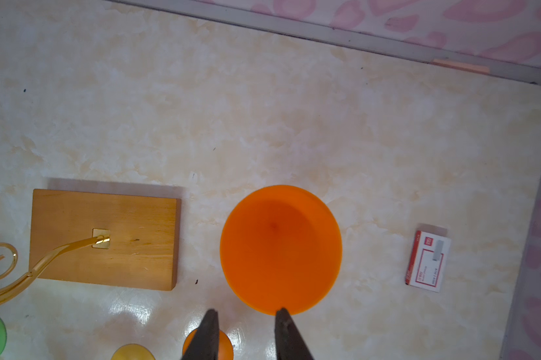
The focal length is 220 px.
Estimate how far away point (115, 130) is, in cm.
33.1
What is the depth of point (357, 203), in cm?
30.9
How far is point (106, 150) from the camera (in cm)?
33.1
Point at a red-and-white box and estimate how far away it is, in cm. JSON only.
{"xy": [430, 249], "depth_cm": 29.2}
